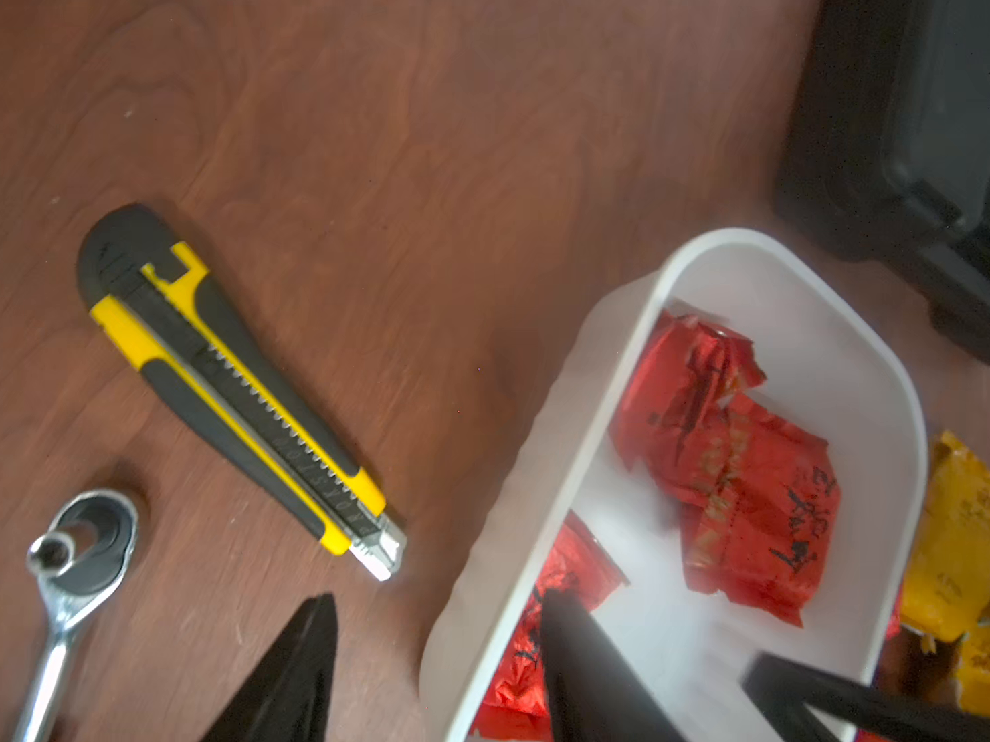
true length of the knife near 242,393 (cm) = 16.7
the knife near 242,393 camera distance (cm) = 17.1
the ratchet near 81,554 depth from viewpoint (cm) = 14.6
